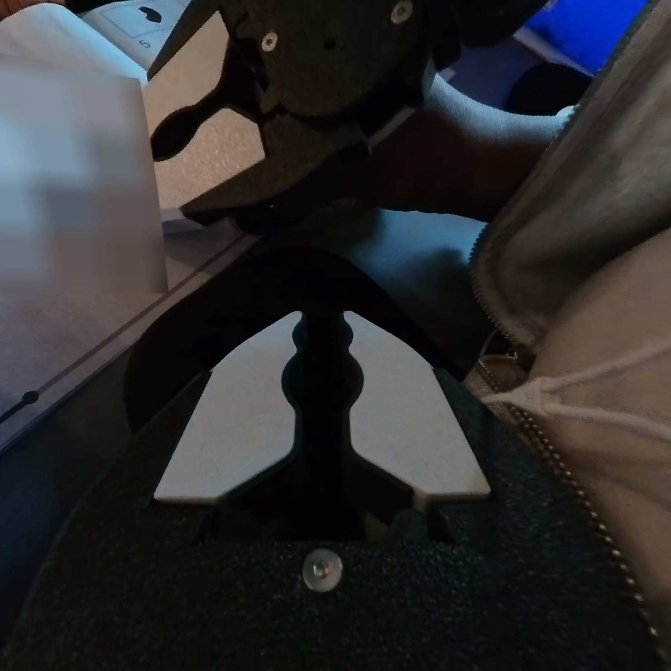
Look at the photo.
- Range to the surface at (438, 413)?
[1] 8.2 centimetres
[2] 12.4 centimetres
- 1
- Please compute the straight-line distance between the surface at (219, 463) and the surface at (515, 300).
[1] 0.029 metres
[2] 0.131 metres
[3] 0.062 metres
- 2
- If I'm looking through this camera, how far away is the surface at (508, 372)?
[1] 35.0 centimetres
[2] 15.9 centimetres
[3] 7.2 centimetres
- 2
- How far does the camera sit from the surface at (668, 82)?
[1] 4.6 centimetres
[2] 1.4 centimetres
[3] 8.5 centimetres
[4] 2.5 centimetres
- 3
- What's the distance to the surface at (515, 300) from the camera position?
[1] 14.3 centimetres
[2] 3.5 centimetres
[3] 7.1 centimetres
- 1
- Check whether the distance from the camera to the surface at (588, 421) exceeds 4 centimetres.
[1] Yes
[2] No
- 1
